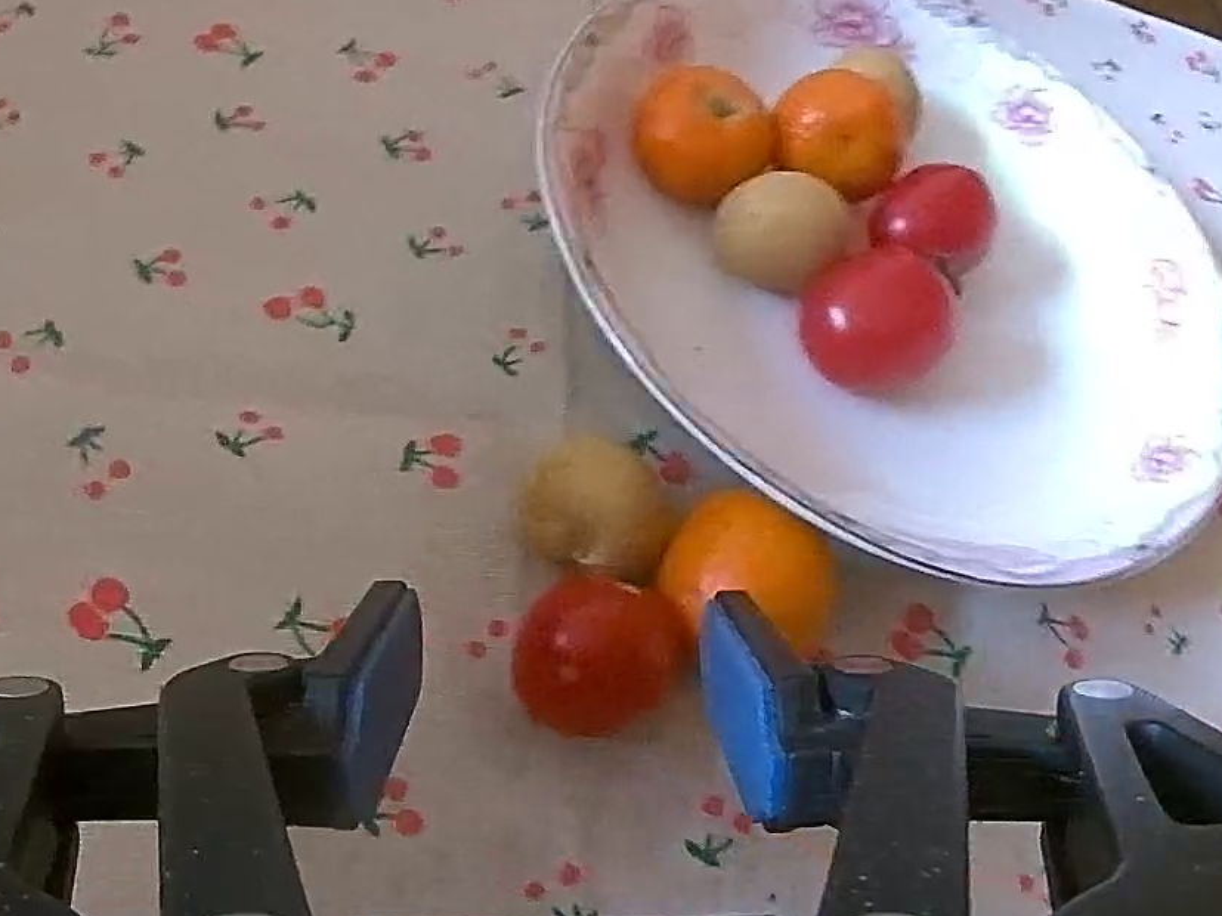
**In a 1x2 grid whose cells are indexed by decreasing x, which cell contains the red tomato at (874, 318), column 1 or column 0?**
column 0

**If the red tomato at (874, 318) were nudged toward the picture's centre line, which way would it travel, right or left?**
left

